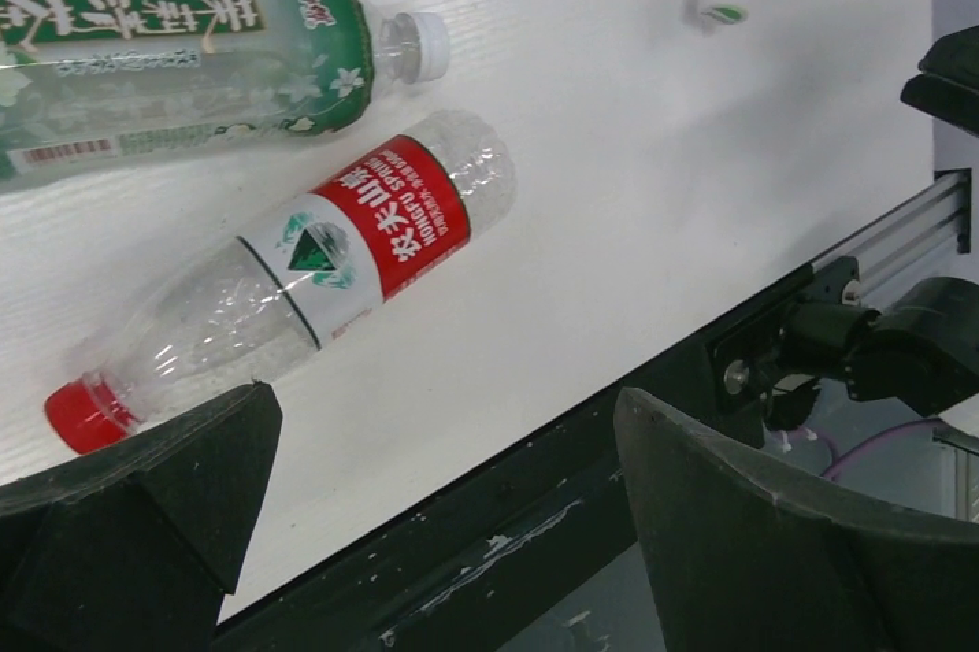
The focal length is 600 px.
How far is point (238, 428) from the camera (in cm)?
12.5
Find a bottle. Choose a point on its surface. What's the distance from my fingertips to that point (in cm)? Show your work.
Where the fingertips would meet: pixel (443, 396), depth ≈ 14.9 cm
Bottle: pixel (323, 258), depth ≈ 24.8 cm
Forward = object depth - fingertip depth = 24.8 - 14.9 = 9.9 cm
Right of the fingertips ≈ -5.3 cm
Down from the fingertips ≈ -4.6 cm
Total distance = sqrt(forward^2 + right^2 + down^2) = sqrt(9.9^2 + (-5.3)^2 + (-4.6)^2) = 12.1 cm
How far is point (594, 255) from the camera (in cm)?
39.8
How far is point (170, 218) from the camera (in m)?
0.27
